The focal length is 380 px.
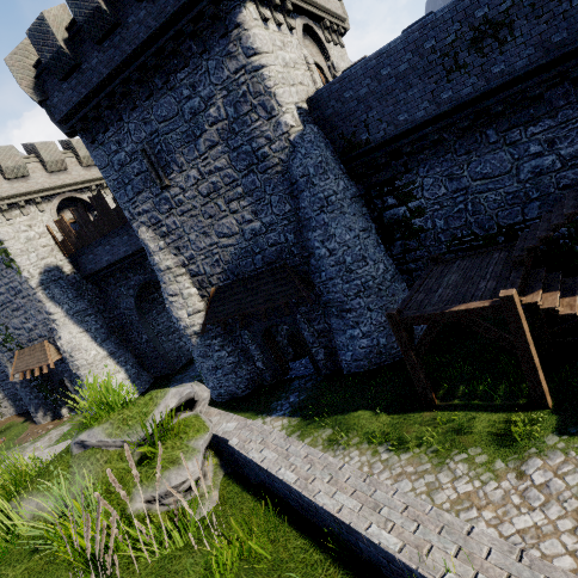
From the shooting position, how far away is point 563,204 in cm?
954

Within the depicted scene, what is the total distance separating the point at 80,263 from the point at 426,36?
23.9 metres

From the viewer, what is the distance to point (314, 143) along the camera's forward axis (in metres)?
13.3

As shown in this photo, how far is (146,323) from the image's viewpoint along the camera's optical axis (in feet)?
87.3

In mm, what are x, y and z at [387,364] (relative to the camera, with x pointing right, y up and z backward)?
(3744, -2830, -14012)

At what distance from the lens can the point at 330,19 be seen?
17.7 meters

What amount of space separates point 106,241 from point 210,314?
34.8 ft

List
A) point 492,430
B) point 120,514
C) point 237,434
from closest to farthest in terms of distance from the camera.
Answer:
point 120,514 → point 237,434 → point 492,430

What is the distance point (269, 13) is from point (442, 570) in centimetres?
1605

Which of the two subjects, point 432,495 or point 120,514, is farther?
point 432,495

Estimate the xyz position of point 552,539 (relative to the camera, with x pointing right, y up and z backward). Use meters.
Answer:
(4.64, -4.39, -6.31)

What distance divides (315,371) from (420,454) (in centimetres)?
806

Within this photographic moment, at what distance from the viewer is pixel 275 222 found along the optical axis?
15.0 metres

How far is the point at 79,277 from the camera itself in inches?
1050

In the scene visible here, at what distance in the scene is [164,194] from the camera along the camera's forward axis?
16.9 metres

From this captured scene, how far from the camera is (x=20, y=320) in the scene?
1061 inches

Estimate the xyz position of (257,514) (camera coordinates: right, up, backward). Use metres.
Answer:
(-0.36, -2.73, -4.69)

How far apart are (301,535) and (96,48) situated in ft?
56.7

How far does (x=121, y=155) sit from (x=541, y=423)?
1796cm

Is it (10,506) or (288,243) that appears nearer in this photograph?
(10,506)

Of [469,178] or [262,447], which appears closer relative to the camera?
[262,447]

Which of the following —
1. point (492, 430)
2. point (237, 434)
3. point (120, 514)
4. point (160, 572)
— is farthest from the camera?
point (492, 430)

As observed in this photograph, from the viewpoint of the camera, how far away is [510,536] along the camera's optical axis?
670 cm
